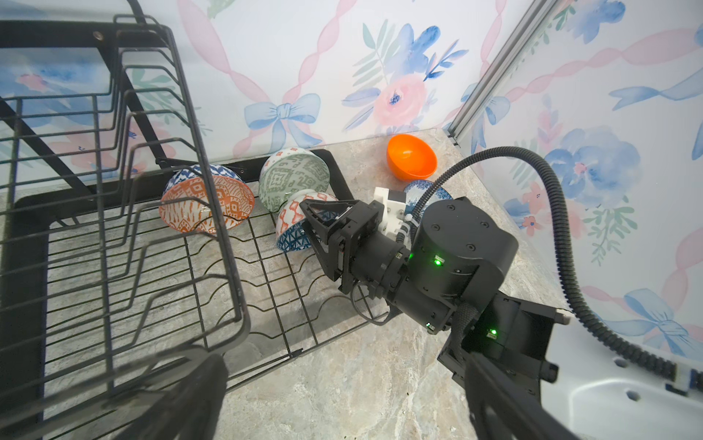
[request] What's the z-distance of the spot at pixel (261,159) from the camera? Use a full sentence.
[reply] Relative to the camera, the spot at pixel (261,159) sits at a depth of 40.5 cm.
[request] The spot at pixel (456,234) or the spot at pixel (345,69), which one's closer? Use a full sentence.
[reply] Looking at the spot at pixel (345,69) and the spot at pixel (456,234), what sits nearer the lens is the spot at pixel (456,234).
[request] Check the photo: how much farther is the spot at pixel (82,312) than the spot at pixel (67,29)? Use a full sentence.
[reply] The depth of the spot at pixel (82,312) exceeds that of the spot at pixel (67,29) by 9.8 cm.
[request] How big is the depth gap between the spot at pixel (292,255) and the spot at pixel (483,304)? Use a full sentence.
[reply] Relative to the spot at pixel (483,304), the spot at pixel (292,255) is further back by 20.5 cm.
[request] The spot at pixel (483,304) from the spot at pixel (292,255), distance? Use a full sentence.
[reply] The distance from the spot at pixel (483,304) to the spot at pixel (292,255) is 27.8 cm.
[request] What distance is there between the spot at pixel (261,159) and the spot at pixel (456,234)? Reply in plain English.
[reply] Straight-line distance, the spot at pixel (261,159) to the spot at pixel (456,234): 33.3 cm.
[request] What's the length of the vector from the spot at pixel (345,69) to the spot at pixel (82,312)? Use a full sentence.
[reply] A string stretched from the spot at pixel (345,69) to the spot at pixel (82,312) would measure 50.4 cm.
